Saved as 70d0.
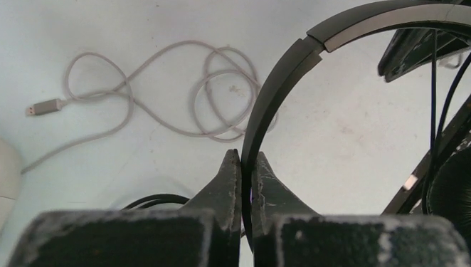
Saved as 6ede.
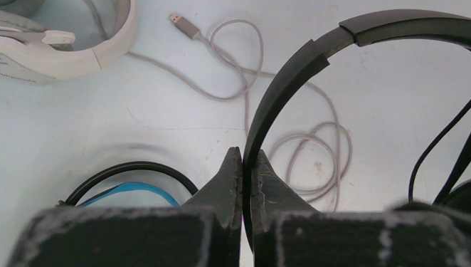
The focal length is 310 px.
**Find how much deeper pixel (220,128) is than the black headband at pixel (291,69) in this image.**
About 0.324m

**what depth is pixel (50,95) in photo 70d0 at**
About 0.467m

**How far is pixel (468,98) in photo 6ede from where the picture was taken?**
About 0.476m

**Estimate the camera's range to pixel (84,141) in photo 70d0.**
About 0.446m

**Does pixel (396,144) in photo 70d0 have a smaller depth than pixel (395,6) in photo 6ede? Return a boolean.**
True

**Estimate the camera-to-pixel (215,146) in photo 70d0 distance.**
About 0.435m

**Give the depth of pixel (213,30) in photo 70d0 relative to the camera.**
About 0.472m

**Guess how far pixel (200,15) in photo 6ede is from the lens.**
About 0.451m

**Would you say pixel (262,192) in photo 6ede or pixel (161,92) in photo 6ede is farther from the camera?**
Pixel (161,92) in photo 6ede

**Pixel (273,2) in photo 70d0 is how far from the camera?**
About 0.476m

